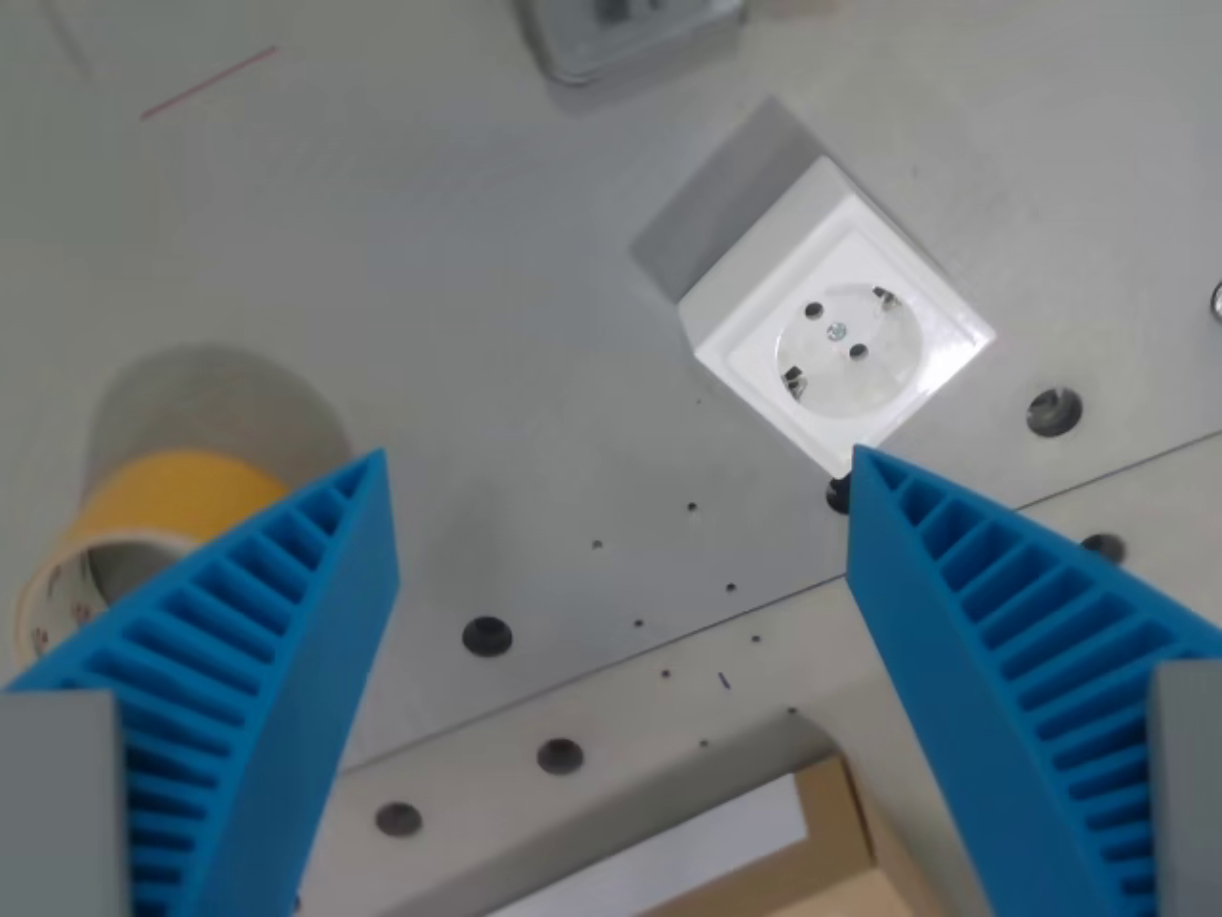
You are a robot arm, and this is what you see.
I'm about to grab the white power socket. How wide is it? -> 7.2 centimeters
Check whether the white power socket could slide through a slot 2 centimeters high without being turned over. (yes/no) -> no
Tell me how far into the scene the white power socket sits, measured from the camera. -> 33.6 centimeters
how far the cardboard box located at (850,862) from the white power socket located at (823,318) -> 18.9 centimeters
